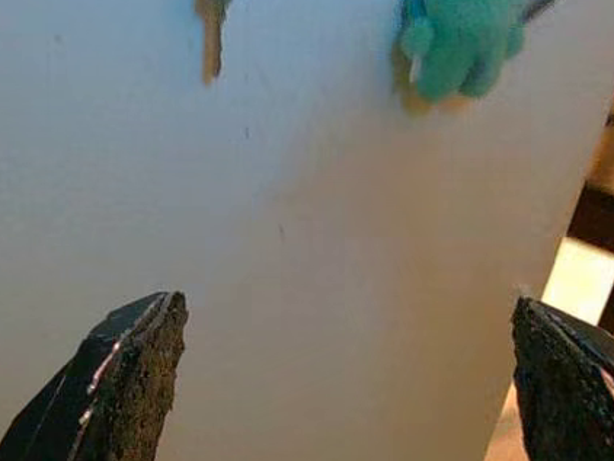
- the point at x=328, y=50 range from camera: 337 mm.
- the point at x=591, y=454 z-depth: 84 mm.
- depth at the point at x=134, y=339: 90 mm.
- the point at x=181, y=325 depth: 113 mm.
